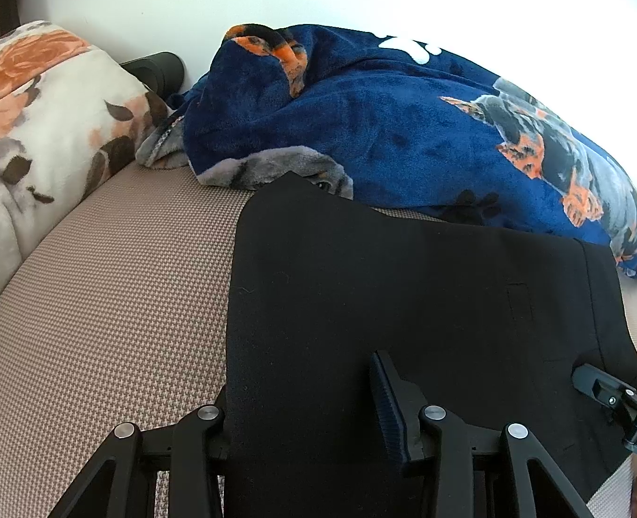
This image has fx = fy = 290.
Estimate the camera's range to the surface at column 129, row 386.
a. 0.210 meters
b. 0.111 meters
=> b
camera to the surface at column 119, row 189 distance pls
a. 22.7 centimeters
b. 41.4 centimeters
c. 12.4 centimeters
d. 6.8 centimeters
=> a
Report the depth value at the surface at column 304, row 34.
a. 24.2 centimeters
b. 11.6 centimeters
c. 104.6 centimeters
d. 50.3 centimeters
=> a
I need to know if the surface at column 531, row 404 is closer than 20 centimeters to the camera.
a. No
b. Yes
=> b
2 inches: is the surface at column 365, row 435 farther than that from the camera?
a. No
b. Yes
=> b
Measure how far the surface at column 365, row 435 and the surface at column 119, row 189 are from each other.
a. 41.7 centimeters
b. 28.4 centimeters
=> b
